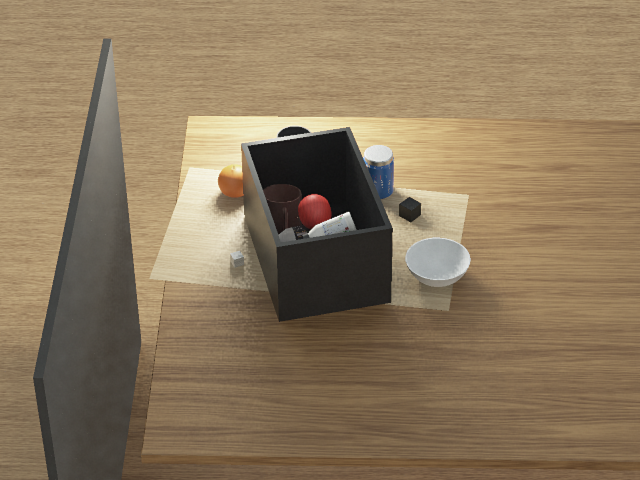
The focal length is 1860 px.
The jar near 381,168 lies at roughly 441 centimeters from the camera.
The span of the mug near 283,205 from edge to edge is 7 centimeters.
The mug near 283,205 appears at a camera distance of 430 centimeters.
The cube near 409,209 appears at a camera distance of 439 centimeters.
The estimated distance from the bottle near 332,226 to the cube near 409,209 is 35 centimeters.
